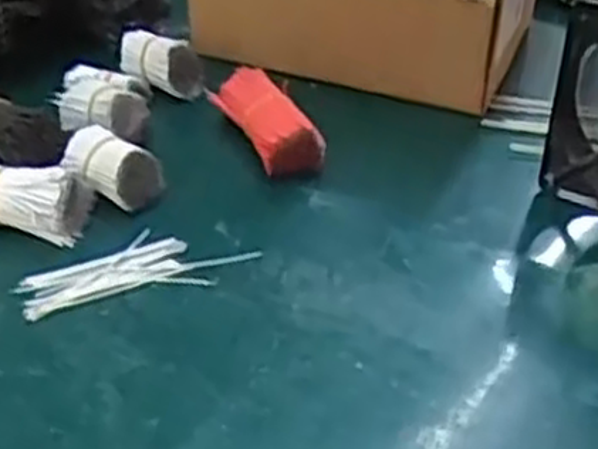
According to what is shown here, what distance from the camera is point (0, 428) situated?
42.2cm

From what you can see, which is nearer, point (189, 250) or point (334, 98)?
point (189, 250)

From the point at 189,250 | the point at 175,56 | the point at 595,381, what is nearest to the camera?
the point at 595,381

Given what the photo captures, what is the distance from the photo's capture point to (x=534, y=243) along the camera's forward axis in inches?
23.51

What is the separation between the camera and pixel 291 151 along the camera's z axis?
0.580 m

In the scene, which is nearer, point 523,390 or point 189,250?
point 523,390

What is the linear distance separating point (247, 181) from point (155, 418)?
194 mm

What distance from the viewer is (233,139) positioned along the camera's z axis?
2.029ft

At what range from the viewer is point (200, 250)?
53.1cm

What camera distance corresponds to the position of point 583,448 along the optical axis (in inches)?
16.86

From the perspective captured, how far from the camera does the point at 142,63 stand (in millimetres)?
655

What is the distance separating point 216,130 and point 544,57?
309 mm

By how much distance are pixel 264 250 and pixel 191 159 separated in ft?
0.303

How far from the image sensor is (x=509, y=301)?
1.662 ft

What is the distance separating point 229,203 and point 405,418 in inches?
7.08

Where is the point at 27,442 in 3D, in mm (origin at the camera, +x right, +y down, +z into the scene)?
(-113, 91, 416)

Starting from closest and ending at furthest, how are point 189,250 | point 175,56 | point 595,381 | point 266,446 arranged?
point 266,446
point 595,381
point 189,250
point 175,56

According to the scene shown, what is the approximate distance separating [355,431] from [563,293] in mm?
155

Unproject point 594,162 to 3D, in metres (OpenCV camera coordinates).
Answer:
(0.167, -0.035, 0.575)

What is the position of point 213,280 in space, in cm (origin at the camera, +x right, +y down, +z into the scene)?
(-4.4, 2.9, 51.3)

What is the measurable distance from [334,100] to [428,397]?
0.275m

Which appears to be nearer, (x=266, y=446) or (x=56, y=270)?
(x=266, y=446)

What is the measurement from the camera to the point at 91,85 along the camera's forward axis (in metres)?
0.622
